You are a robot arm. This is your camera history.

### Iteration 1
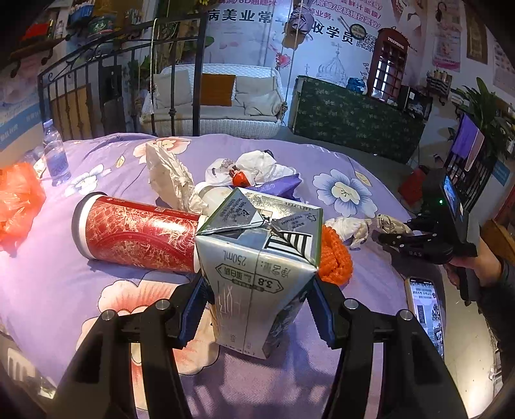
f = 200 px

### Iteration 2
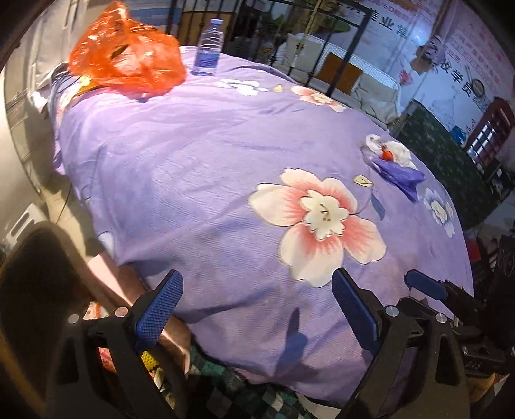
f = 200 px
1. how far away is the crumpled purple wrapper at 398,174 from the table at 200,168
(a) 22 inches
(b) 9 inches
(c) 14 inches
c
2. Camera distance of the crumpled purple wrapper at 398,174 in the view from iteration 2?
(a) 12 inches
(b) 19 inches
a
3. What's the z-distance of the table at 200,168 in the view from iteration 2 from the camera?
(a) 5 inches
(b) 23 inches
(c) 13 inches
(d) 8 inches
d
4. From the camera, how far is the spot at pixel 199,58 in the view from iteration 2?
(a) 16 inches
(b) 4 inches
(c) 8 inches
a
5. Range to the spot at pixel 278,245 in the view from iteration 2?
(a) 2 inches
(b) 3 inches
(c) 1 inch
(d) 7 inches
d
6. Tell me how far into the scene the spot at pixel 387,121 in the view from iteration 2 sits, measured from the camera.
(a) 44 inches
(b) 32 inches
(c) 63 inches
a
